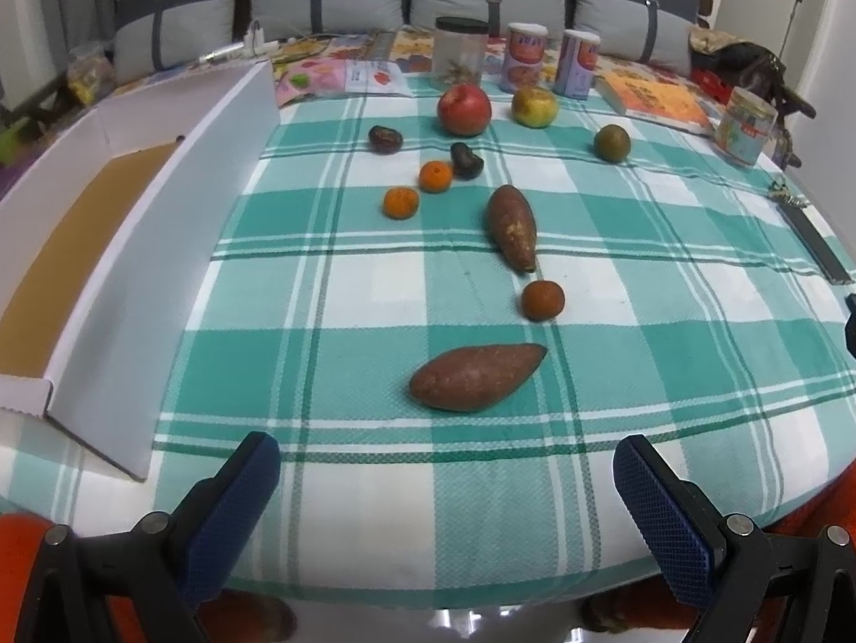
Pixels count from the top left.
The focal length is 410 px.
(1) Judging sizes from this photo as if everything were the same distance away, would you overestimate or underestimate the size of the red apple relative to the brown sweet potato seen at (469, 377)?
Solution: underestimate
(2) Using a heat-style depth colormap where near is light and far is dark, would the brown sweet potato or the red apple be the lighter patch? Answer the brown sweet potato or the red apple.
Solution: the brown sweet potato
